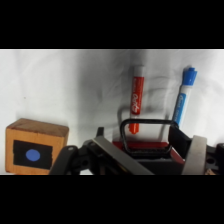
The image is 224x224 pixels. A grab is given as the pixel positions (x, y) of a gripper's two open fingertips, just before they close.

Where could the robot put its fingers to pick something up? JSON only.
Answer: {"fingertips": [[125, 98], [146, 100]]}

